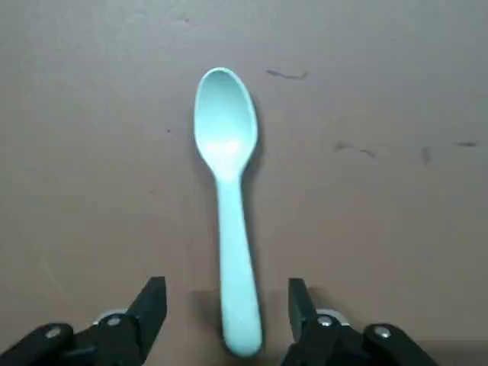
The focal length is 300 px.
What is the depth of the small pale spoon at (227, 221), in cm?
15.9
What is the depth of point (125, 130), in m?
0.17
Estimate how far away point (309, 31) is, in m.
0.15
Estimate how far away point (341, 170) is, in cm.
15.5
